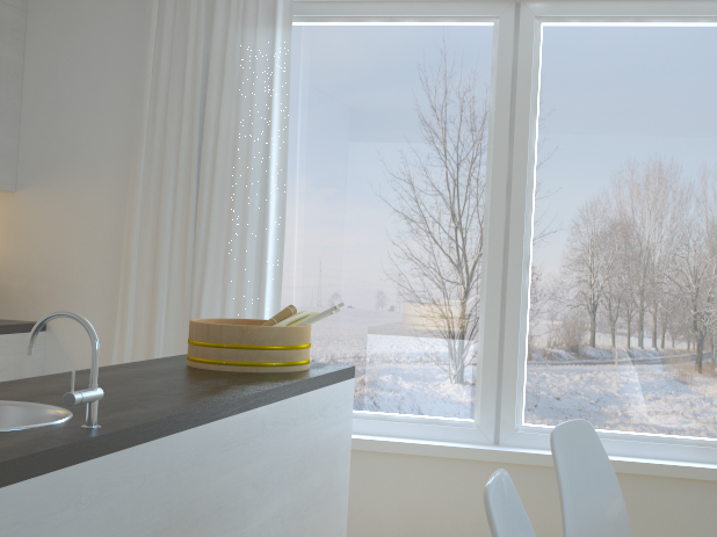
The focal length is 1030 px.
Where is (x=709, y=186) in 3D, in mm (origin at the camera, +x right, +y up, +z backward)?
(1461, 343, -4164)

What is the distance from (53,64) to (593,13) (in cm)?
251

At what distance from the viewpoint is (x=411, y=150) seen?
14.9 feet

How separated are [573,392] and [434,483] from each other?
0.71m

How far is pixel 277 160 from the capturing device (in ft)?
15.0

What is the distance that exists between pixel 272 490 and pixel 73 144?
8.79 feet

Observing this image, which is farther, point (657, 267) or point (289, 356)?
point (657, 267)

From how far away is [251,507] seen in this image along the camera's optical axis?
261cm

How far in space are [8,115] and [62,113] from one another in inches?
9.3

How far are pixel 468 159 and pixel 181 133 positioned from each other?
1284 mm

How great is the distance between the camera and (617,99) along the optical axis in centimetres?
428

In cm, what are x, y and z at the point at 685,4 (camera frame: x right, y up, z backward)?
(136, 111, -417)

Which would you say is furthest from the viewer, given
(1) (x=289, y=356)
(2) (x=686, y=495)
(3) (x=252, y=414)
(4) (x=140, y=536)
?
(2) (x=686, y=495)

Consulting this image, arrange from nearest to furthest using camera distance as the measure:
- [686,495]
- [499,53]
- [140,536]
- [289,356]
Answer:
[140,536]
[289,356]
[686,495]
[499,53]

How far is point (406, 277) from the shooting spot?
14.8 ft

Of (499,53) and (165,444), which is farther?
(499,53)

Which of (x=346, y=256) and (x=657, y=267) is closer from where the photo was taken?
(x=657, y=267)

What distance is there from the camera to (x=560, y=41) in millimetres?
4346

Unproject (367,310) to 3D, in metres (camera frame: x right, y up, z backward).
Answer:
(0.04, -0.18, -4.58)

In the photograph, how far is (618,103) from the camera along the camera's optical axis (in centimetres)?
427

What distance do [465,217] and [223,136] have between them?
1.13 metres

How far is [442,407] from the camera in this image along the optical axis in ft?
14.7

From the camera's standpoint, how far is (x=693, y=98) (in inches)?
165
